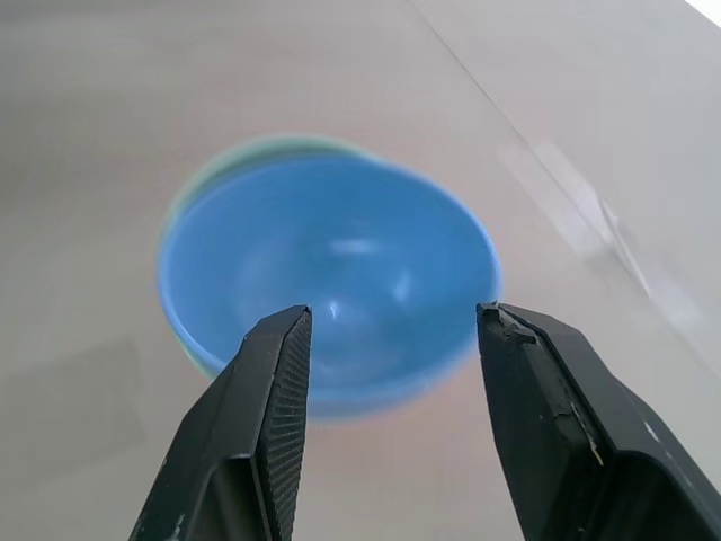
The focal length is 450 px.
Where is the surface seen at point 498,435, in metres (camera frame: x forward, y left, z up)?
(0.084, -0.028, -0.032)

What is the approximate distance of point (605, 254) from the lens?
0.31 m

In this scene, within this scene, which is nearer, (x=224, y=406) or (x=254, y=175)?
(x=224, y=406)

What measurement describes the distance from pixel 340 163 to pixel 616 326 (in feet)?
0.67

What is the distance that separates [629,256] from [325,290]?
231 millimetres

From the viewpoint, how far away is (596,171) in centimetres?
36.0

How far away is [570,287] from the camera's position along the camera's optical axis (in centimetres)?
29.1

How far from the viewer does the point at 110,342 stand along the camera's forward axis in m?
0.22

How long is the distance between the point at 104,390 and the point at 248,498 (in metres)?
0.18

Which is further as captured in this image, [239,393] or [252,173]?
[252,173]

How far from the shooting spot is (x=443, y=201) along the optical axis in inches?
8.45

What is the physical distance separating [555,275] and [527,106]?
0.588 feet

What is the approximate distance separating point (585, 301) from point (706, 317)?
0.296 ft

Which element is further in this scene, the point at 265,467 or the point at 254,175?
the point at 254,175

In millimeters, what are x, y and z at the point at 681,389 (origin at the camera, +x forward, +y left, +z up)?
(265, -197, -72)

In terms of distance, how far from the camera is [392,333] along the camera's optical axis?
0.697 ft

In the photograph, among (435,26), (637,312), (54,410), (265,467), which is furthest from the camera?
(435,26)

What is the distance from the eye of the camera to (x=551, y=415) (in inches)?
2.48

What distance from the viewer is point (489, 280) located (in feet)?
0.66

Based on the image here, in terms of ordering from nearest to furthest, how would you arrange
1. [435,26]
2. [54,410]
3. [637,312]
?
[54,410] → [637,312] → [435,26]

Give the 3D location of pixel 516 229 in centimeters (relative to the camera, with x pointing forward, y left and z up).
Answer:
(31.1, -11.4, 2.9)

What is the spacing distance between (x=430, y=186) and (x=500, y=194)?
134mm

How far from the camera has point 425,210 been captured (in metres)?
0.22
